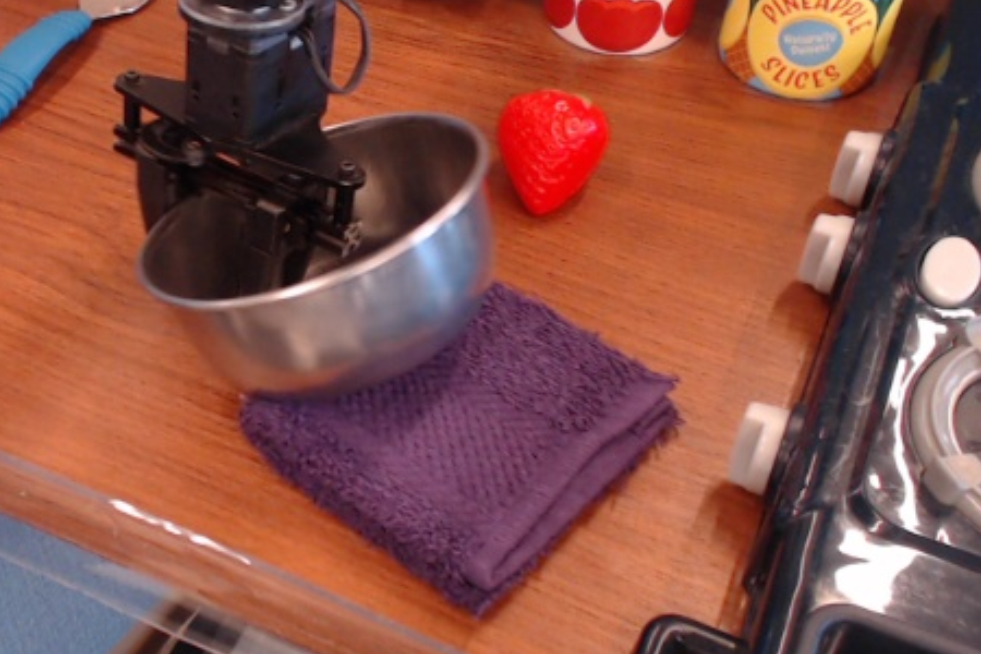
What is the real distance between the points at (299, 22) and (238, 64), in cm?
2.6
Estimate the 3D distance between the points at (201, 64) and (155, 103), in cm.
3.5
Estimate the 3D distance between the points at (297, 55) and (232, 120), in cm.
3.0
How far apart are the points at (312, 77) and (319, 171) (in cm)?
4.0
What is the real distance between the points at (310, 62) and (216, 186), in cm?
5.3
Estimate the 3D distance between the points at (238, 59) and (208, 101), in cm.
2.2
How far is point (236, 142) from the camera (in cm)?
42.6
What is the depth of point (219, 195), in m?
0.450
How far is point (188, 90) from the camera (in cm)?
42.9
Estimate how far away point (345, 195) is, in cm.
41.9
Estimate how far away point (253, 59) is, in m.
0.409
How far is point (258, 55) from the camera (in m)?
0.410
